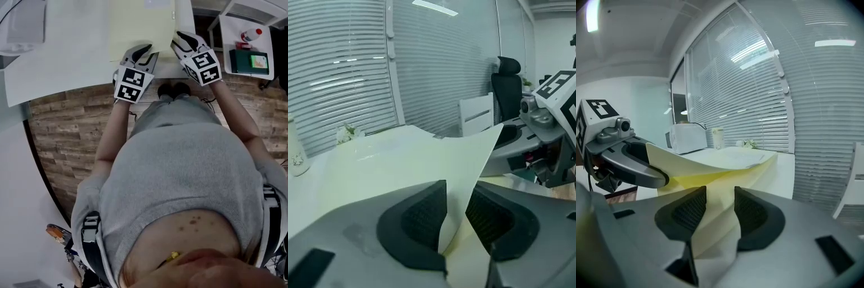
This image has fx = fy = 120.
Going straight from the office chair seen at <506, 88> to point <442, 131> covers 73.1 cm.
Judging by eye, the office chair seen at <506, 88> is 86.2 cm from the camera.
The camera sees point <502, 165> at a depth of 12.7 cm.
Measured from the camera, point <522, 58> is 120.1 cm away.
Point <506, 29> lies at roughly 77.7 cm from the camera.
The distance between the lens and point <362, 99> is 46.5 cm.
The distance separating point <502, 165> and point <362, 99> is roughly 55.5 cm.
In the real scene, point <522, 58> and point <463, 55> are separated by 149.6 cm, point to point.
